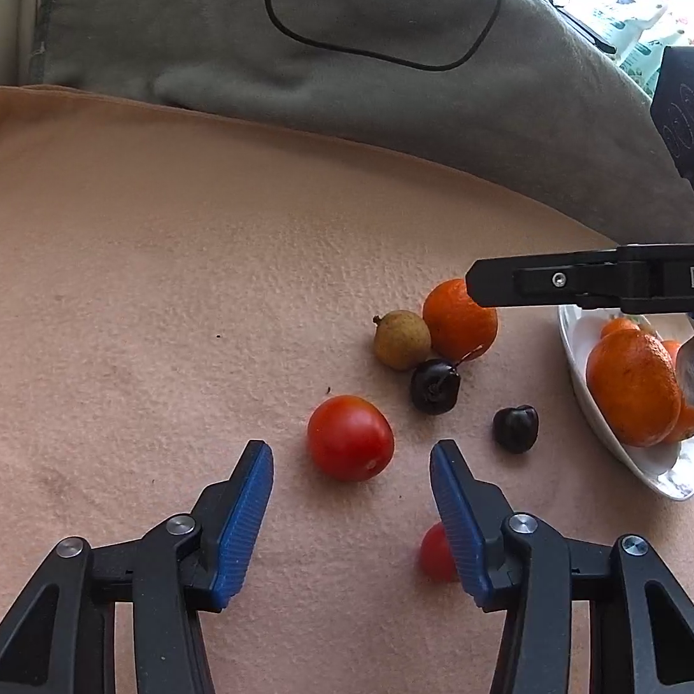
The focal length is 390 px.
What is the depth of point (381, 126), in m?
0.257
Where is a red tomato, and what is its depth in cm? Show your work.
Pixel: (351, 441)
Endpoints: (307, 438), (393, 438)
Span in pixels = 393 - 307 = 86 px
True span ≈ 3.1 cm
Depth = focal length · true span / span in pixels = 390 · 3.1 / 86 = 14.1 cm
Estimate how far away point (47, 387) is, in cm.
11.6
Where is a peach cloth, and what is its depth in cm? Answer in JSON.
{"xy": [124, 291], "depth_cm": 15.2}
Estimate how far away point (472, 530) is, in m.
0.075
